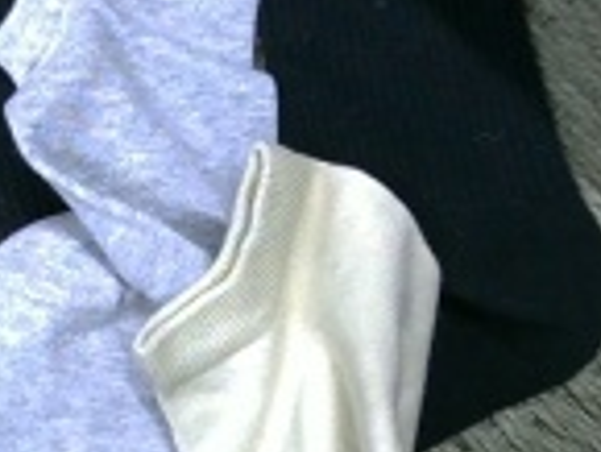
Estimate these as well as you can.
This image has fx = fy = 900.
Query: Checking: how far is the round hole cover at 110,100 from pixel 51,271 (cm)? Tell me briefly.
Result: This photo doesn't show any round hole cover.
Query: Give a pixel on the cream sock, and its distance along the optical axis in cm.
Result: 308,391, 22.0 centimeters
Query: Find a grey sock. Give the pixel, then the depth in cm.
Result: 130,97, 23.3 centimeters
